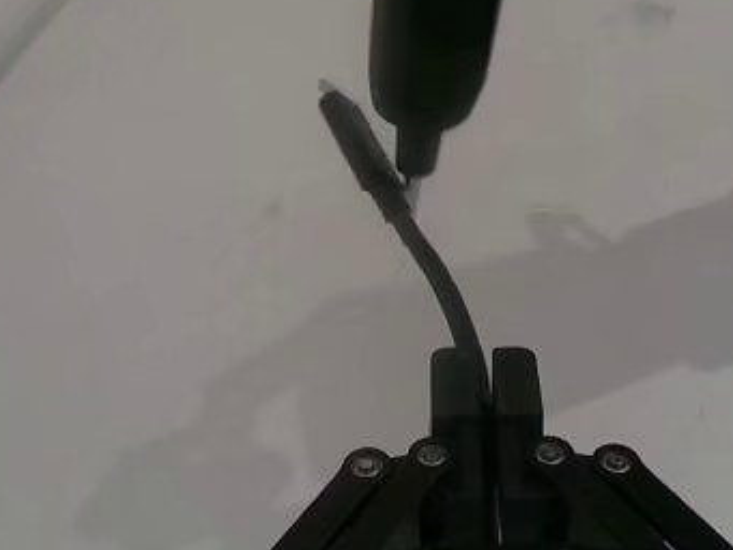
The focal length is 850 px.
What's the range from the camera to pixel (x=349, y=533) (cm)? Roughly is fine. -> 14
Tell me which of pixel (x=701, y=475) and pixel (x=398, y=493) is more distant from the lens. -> pixel (x=701, y=475)
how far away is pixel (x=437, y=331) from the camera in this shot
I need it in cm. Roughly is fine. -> 31
